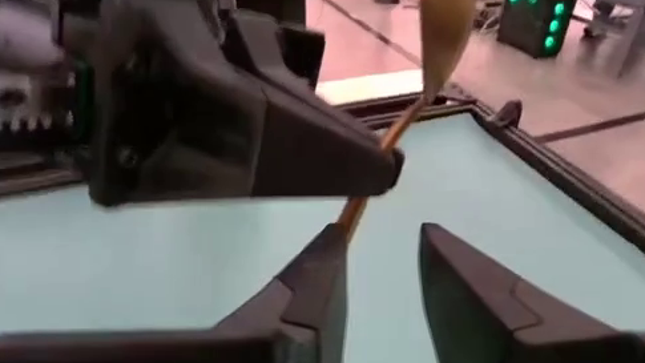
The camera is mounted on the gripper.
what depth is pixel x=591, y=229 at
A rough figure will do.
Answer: 43 centimeters
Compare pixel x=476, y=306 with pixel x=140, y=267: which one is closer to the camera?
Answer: pixel x=476, y=306
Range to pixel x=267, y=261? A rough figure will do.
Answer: 41 centimeters
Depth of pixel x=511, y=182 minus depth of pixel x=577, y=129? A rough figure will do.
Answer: -177 centimeters
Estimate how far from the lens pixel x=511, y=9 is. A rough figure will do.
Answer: 332 centimeters
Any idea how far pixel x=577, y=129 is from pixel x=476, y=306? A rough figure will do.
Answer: 260 centimeters
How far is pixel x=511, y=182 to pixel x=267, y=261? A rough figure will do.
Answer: 30 centimeters
